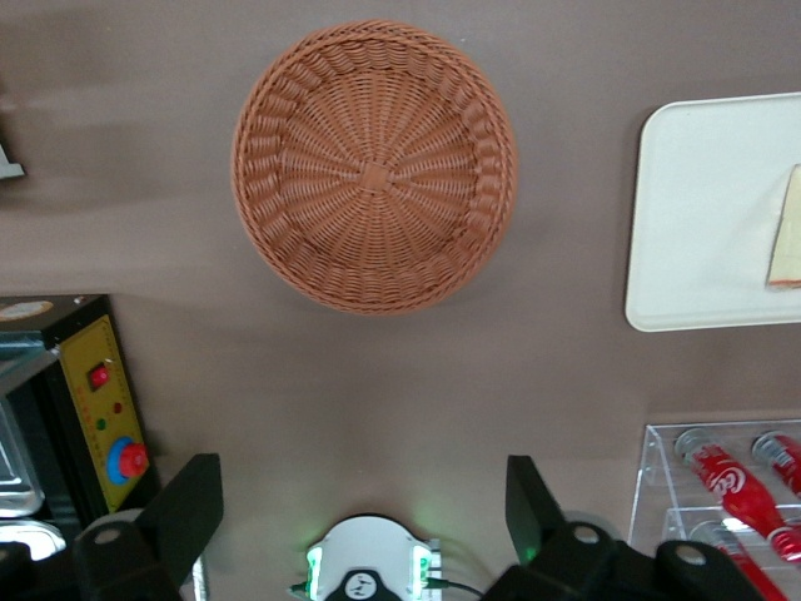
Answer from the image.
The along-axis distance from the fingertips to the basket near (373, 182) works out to 15.8 in.
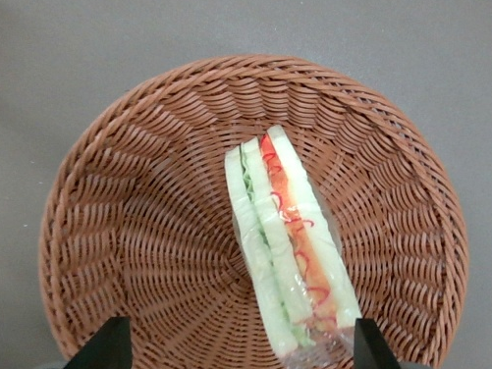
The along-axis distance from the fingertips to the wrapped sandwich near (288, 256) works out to 1.7 in.
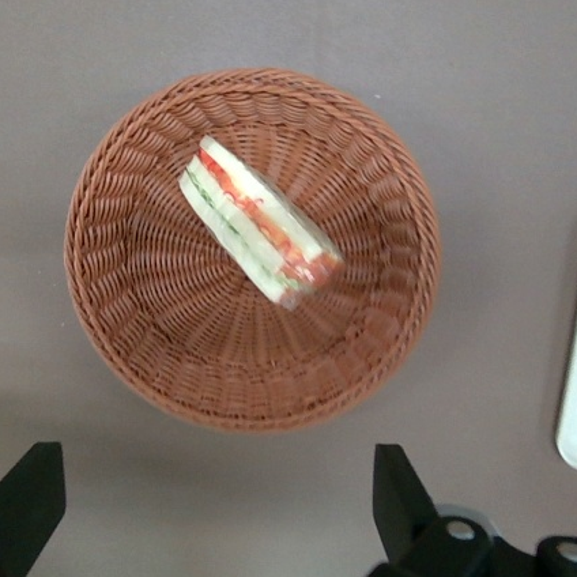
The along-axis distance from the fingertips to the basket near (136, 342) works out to 11.5 in.
